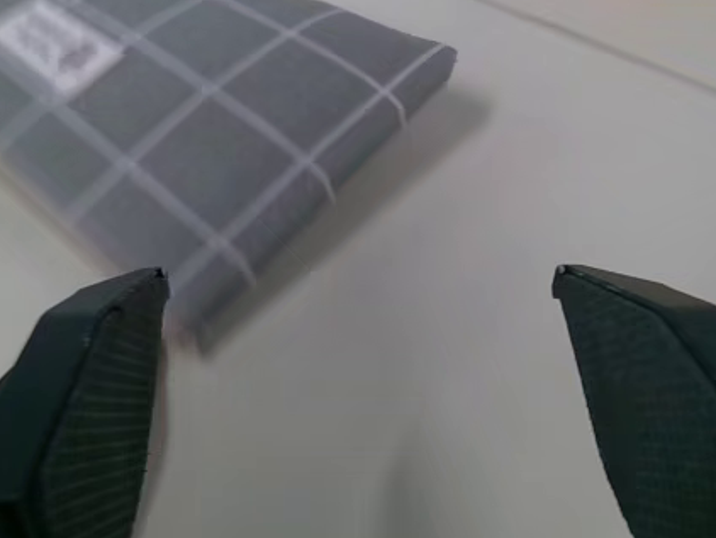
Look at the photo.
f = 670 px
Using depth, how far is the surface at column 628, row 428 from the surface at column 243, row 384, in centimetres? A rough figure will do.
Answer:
I'd say 10 cm.
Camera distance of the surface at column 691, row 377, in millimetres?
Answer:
I'd estimate 71 mm.
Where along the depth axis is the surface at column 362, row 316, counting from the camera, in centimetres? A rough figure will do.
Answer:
18 cm from the camera.
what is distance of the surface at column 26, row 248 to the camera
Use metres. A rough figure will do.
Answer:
It's roughly 0.19 m from the lens.
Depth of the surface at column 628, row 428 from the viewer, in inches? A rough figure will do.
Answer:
3 in or so.
